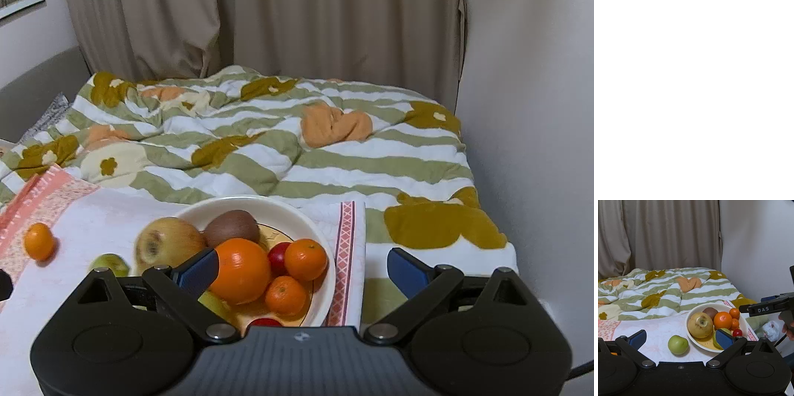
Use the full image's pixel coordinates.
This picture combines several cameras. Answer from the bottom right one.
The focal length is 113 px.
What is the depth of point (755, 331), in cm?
55.0
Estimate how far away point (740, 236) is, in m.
0.813
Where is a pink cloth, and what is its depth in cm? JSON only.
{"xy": [653, 329], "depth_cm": 36.1}
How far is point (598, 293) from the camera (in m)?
0.823
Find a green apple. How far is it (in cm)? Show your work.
Pixel: (678, 344)
Edge pixels: (668, 341), (687, 349)
Span in pixels = √((687 - 668)² + (349 - 341)²) = 21 px
True span ≈ 5.3 cm
Distance from the camera = focal length · true span / span in pixels = 113 · 5.3 / 21 = 28.5 cm
